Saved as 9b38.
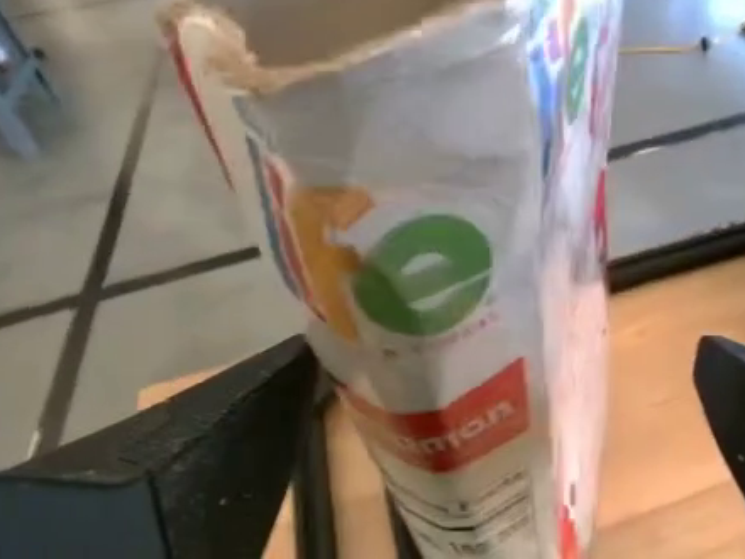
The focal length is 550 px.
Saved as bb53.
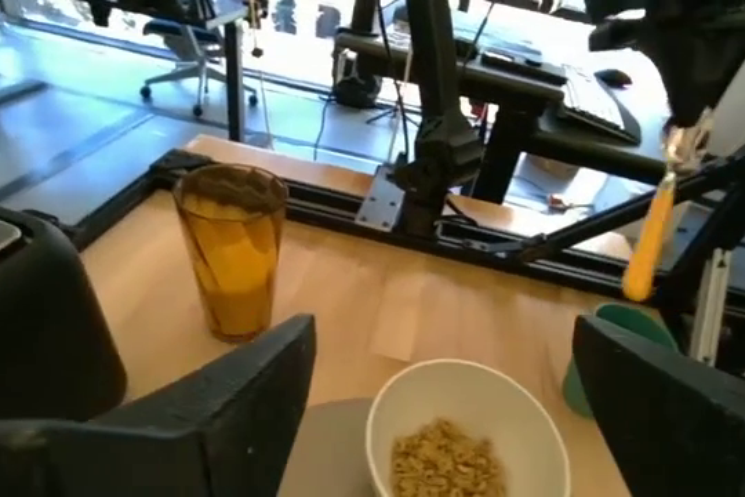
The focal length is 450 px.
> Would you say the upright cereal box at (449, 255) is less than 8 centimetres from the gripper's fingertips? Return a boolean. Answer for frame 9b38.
True
